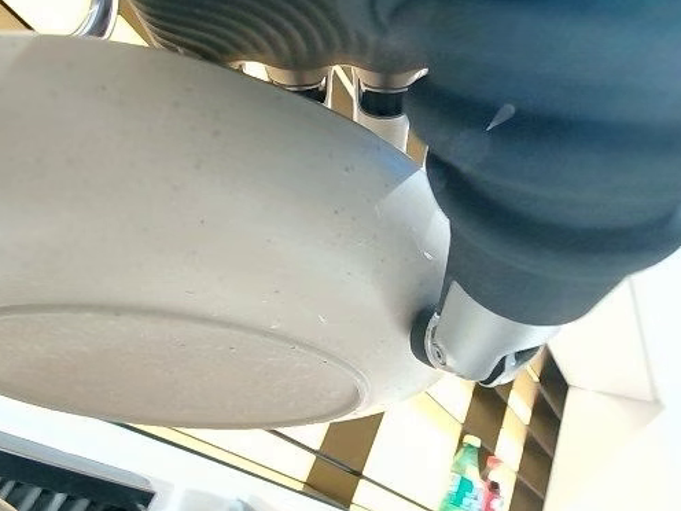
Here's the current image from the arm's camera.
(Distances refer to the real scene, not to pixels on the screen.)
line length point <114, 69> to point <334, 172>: 4.1 centimeters
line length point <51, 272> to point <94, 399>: 11.4 centimeters
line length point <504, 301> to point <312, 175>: 4.3 centimeters
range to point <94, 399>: 17.2 centimeters
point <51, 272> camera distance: 8.2 centimeters
